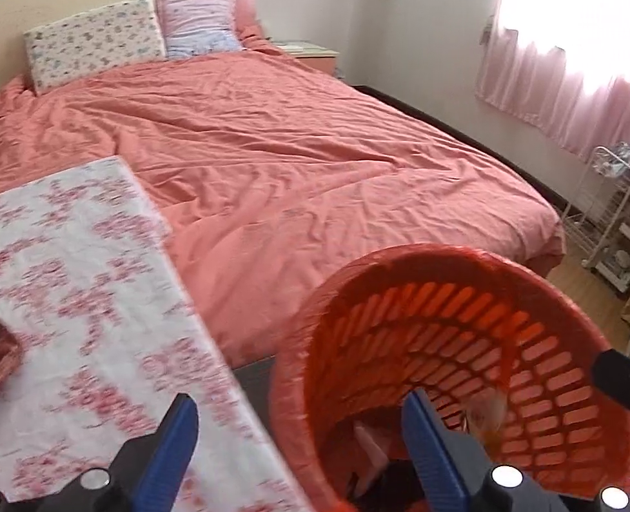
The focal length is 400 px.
**Point to the orange slotted waste basket, then give the depth in cm.**
(433, 258), 31.9 cm

**Where in the image do you see the floral tablecloth, and how far from the camera (in cm)?**
(78, 270), 24.8 cm

**How much distance separates the camera from the spot at pixel (377, 127)? (Unit: cm)**
122.5 cm.

**Point to the salmon cover, then give the depth in cm.**
(273, 155), 99.4 cm

